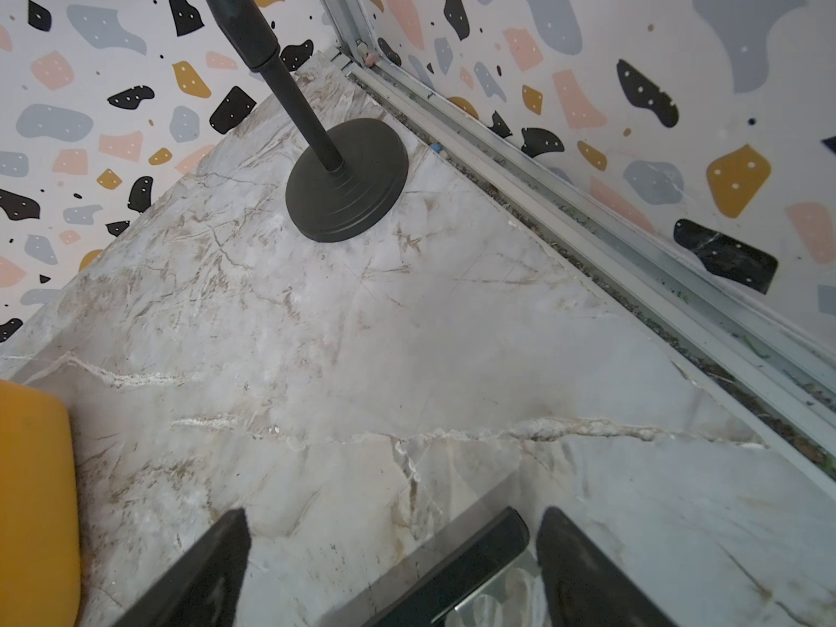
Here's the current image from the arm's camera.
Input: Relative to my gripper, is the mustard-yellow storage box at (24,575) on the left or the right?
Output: left
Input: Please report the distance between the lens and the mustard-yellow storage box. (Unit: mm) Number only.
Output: 232
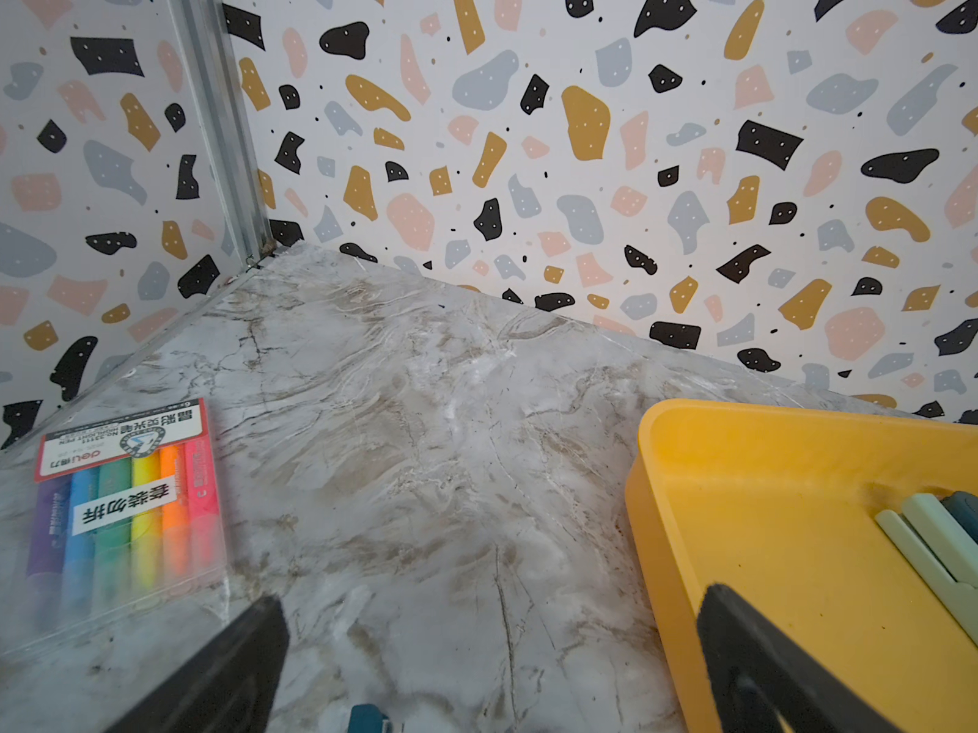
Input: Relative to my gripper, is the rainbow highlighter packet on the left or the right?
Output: left
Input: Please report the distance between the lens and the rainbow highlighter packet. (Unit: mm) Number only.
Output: 241
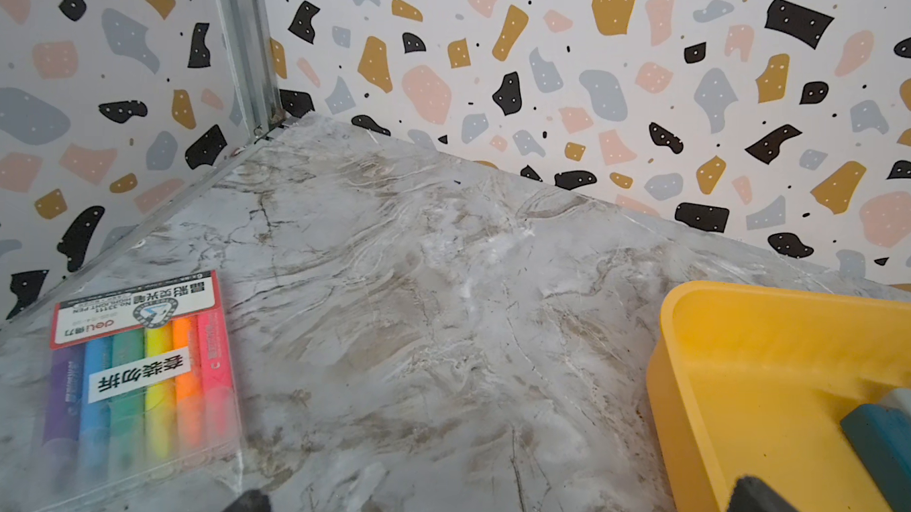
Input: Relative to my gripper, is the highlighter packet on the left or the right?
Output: left
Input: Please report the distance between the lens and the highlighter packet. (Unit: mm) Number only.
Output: 249
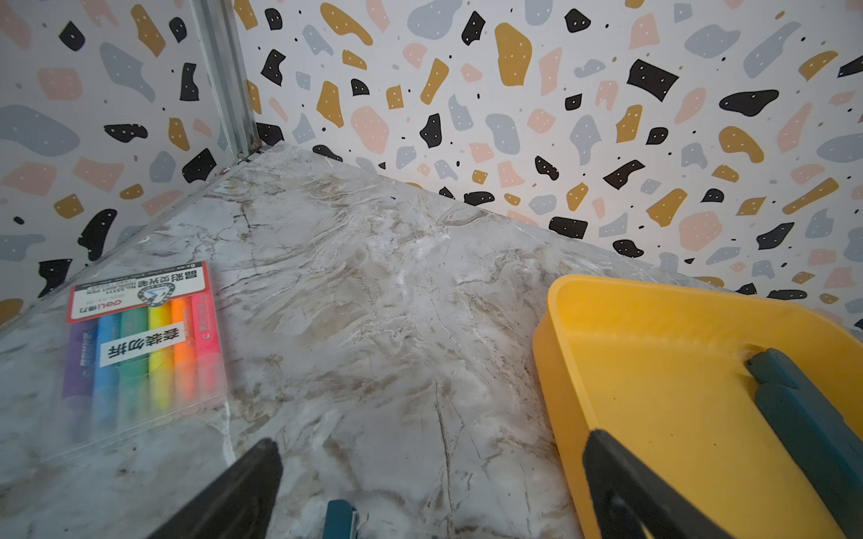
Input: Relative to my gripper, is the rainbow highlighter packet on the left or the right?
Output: left
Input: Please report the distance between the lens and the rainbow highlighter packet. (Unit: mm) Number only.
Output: 213
